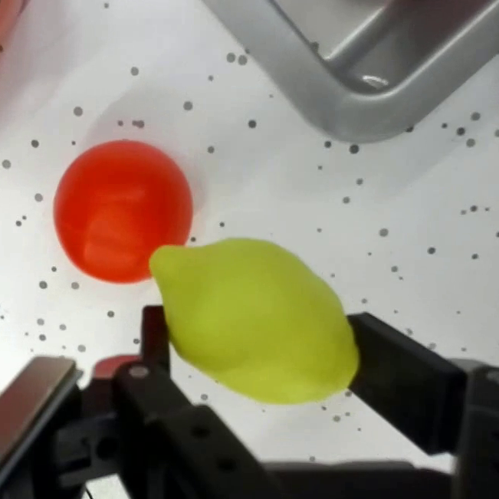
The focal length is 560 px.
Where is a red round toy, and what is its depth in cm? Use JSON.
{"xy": [123, 211], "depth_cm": 17.2}
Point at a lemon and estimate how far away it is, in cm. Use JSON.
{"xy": [253, 317], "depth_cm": 14.2}
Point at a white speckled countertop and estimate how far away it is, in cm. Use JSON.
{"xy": [446, 254], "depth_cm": 20.8}
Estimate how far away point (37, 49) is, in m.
0.189
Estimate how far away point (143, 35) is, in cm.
18.7
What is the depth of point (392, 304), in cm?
21.6
